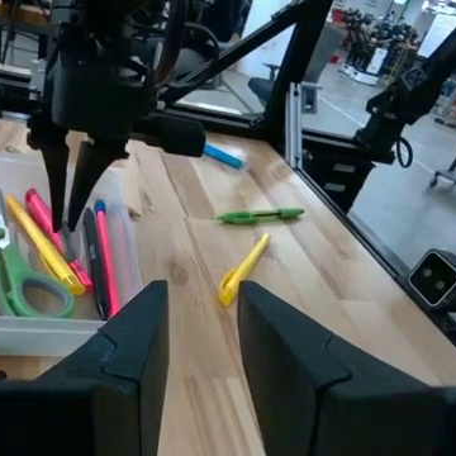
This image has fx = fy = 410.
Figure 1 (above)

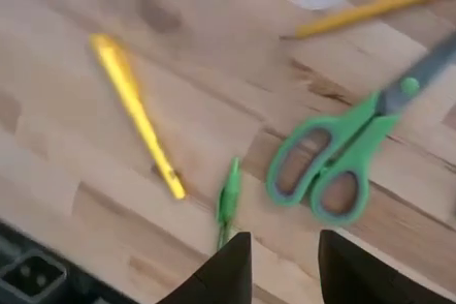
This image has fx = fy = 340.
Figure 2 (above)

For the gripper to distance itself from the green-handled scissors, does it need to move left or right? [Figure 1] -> Right.
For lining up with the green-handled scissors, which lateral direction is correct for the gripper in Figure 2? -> Right.
